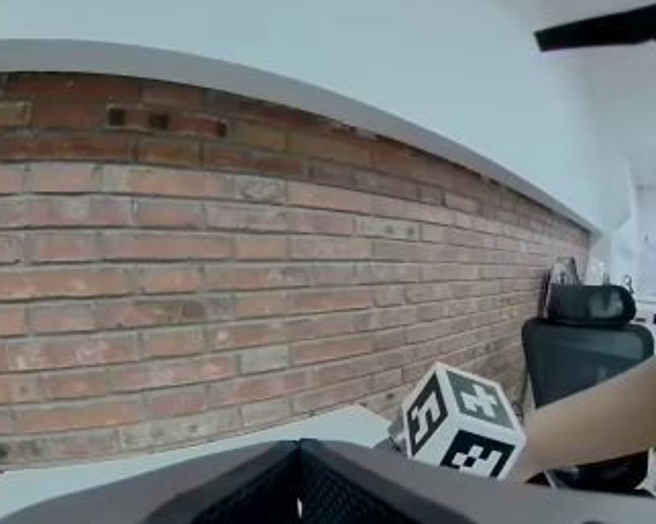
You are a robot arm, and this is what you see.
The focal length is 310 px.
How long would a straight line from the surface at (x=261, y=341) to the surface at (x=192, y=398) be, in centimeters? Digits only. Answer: 18.2
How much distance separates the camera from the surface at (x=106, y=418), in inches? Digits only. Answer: 16.9
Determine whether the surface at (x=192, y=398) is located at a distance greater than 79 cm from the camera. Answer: Nope
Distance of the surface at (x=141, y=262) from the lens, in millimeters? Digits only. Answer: 486
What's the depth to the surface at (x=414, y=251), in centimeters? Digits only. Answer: 87.9
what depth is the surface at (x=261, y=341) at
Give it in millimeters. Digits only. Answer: 611
